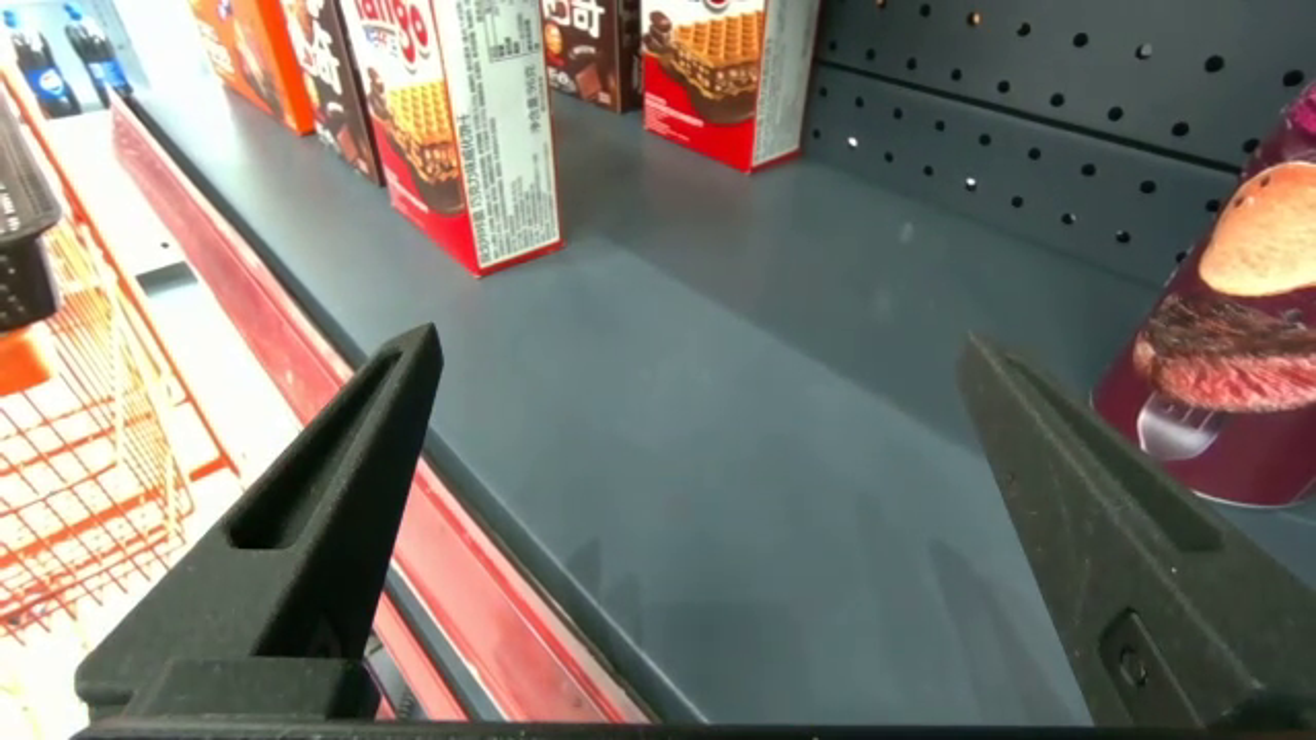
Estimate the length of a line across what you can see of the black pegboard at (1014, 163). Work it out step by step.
True size: about 5.5 cm
Edge pixels: (998, 225), (1026, 120)
Size in the image = sqrt((1026 - 998)^2 + (225 - 120)^2) = 109 px
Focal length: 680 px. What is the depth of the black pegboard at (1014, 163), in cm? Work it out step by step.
Depth = focal length * true size / size in the image = 680 * 5.5 / 109 = 34.3 cm
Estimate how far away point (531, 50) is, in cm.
28.2
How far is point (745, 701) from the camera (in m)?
0.181
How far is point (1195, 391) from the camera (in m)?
0.229
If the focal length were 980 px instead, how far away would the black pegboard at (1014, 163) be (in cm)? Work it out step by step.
Depth = focal length * true size / size in the image = 980 * 5.5 / 109 = 49.4 cm
